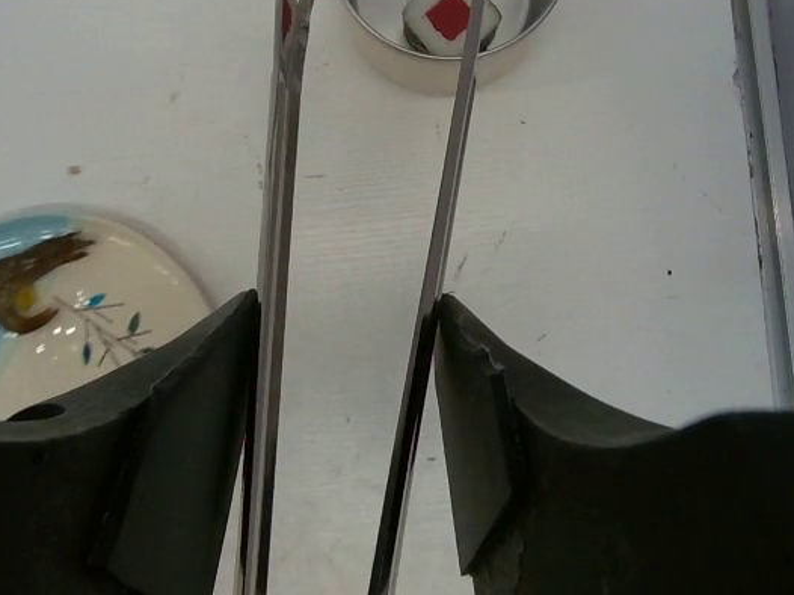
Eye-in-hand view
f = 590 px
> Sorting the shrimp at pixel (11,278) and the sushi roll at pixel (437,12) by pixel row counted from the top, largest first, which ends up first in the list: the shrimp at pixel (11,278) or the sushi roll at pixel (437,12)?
the shrimp
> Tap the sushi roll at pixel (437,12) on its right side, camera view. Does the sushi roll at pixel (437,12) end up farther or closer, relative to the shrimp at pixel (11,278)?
closer
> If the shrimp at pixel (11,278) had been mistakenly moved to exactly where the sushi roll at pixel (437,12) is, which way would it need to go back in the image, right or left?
left
